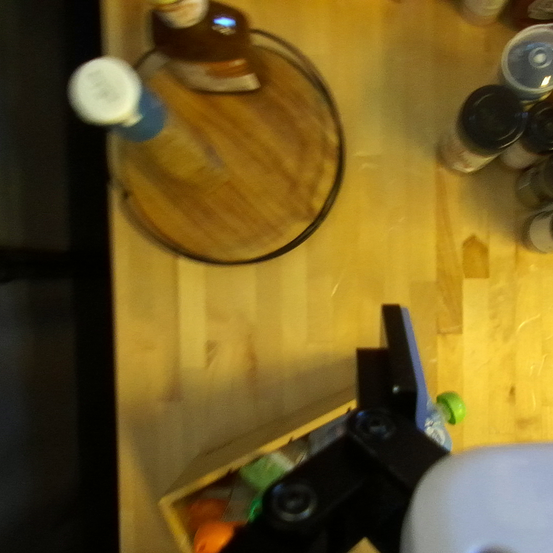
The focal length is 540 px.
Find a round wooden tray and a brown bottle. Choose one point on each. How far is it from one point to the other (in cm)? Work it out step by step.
Round wooden tray: pixel (268, 127), depth ≈ 55.7 cm
Brown bottle: pixel (200, 27), depth ≈ 41.2 cm
Offset in the image plane ≈ 4.8 cm
Depth offset = 55.7 - 41.2 = 14.5 cm
Distance = √(offset in the image plane² + depth offset²) = √(4.8² + 14.5²) = 15.3 cm
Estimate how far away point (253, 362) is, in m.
0.59
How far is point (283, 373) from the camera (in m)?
0.59
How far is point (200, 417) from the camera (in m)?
0.60
